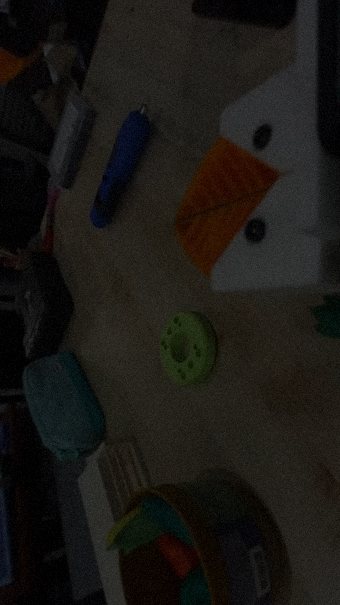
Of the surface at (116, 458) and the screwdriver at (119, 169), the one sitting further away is the screwdriver at (119, 169).
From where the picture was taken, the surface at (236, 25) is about 17 inches away.
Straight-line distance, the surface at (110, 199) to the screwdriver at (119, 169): 2 inches.
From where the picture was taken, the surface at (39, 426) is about 23 inches away.
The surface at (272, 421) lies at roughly 13 inches from the camera.
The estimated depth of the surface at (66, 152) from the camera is 31 inches.
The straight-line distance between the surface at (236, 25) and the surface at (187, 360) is 16 inches.
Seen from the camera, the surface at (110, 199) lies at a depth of 24 inches.
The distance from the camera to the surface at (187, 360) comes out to 16 inches.
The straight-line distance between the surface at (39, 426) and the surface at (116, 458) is 7 inches.
